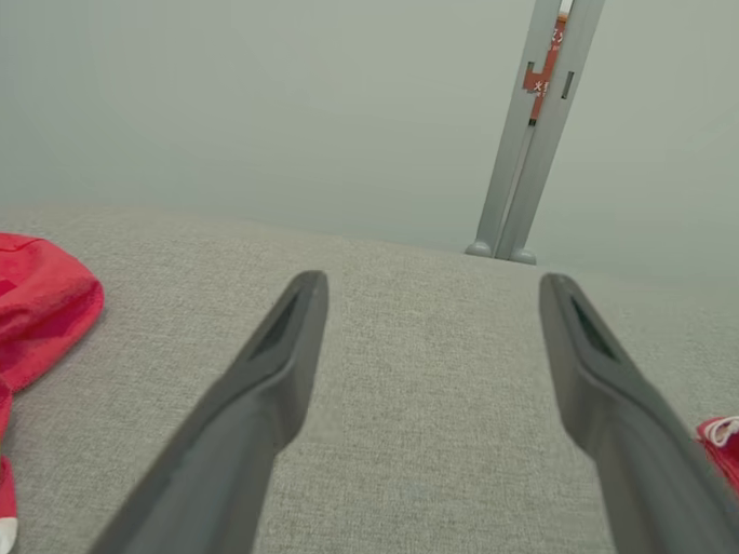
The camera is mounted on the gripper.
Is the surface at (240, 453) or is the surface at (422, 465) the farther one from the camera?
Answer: the surface at (422, 465)
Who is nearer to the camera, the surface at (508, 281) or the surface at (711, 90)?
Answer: the surface at (508, 281)
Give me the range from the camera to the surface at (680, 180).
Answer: 70.0 cm
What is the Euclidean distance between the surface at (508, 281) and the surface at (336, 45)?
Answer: 39.7 cm
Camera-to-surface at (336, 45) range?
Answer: 64.7 cm
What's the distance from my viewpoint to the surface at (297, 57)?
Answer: 65.6 cm
